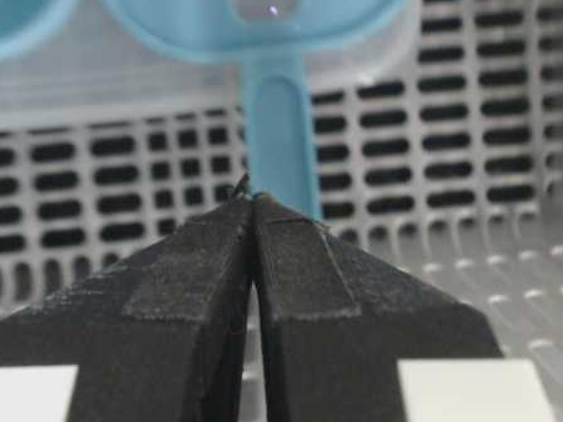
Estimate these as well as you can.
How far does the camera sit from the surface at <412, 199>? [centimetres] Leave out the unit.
38.5
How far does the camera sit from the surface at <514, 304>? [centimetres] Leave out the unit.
33.2
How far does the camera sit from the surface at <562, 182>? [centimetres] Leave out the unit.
38.2
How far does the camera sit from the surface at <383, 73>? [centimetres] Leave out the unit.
30.2
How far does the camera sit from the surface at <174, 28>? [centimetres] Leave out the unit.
29.3
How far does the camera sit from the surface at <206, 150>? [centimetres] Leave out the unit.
37.5
